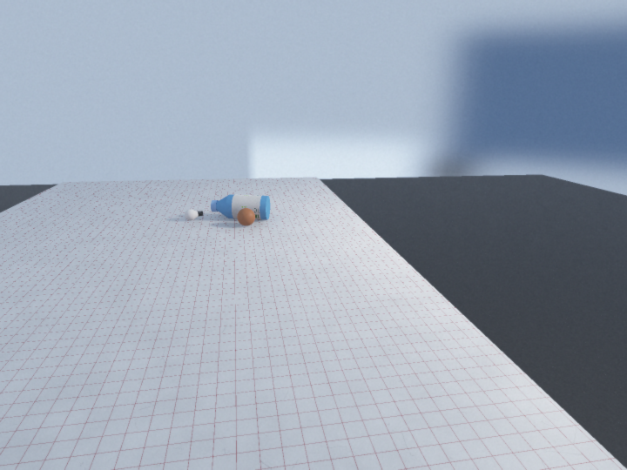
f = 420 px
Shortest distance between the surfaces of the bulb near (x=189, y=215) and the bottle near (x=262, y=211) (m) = 0.020 metres
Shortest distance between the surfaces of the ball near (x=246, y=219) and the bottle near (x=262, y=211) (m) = 0.009 metres
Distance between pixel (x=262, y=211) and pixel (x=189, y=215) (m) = 0.179 metres
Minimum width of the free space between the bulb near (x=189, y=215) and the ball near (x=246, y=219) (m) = 0.104 metres
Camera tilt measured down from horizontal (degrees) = 18 deg
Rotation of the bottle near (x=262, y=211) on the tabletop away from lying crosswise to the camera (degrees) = 5 deg
